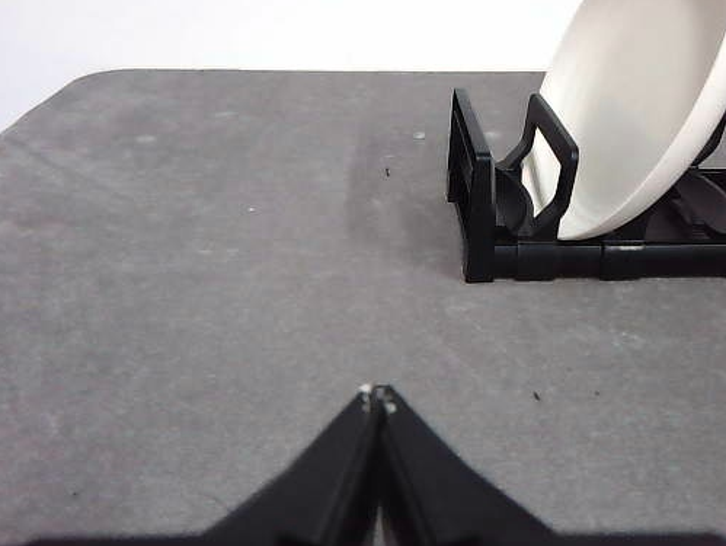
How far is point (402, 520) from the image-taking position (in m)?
0.095

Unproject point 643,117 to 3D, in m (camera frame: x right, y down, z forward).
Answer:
(0.162, -0.090, 0.380)

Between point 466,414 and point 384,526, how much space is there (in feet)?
0.621

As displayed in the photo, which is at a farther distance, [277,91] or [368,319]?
[277,91]

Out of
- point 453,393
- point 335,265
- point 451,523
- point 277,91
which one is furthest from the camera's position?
point 277,91

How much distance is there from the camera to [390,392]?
129mm

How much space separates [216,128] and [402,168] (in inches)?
7.23

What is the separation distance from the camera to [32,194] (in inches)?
19.21

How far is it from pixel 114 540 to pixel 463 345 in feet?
0.948

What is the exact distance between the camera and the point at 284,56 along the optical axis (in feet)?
2.414

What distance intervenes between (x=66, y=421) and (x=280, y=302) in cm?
12.3

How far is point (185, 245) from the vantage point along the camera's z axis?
16.74 inches

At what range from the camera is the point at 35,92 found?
76.2 cm

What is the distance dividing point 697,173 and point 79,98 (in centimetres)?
56.8

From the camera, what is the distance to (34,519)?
0.841 feet

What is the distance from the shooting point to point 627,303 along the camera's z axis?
14.35 inches

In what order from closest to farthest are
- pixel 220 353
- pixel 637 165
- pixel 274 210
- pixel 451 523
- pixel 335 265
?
pixel 451 523
pixel 220 353
pixel 637 165
pixel 335 265
pixel 274 210

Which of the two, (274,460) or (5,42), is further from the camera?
(5,42)

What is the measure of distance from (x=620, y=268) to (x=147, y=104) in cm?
48.0

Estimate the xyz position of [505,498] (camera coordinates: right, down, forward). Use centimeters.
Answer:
(1.9, 3.0, 8.7)

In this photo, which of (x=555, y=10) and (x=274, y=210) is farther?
(x=555, y=10)

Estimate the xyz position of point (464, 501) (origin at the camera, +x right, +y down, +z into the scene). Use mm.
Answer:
(13, 30, 86)

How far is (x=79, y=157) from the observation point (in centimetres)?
54.2
